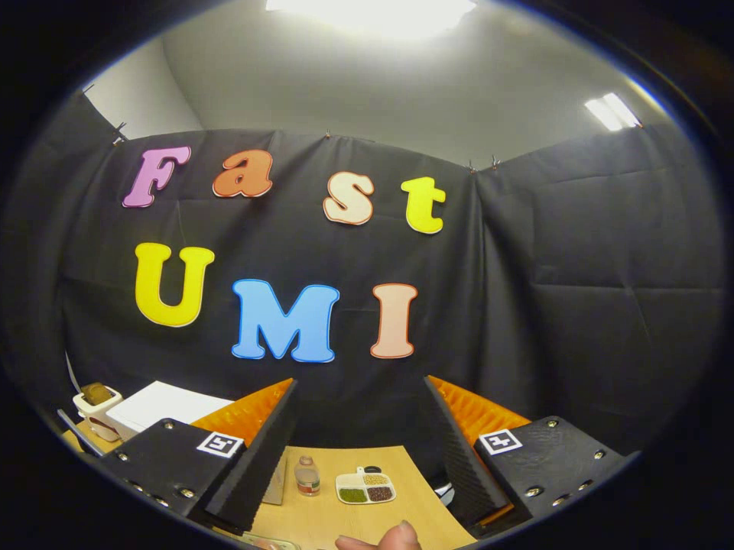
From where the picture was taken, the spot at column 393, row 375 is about 74.1 cm away.
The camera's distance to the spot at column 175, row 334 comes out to 55.0 cm.
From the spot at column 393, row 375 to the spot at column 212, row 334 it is 58.6 cm.
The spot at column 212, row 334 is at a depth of 58.8 cm.
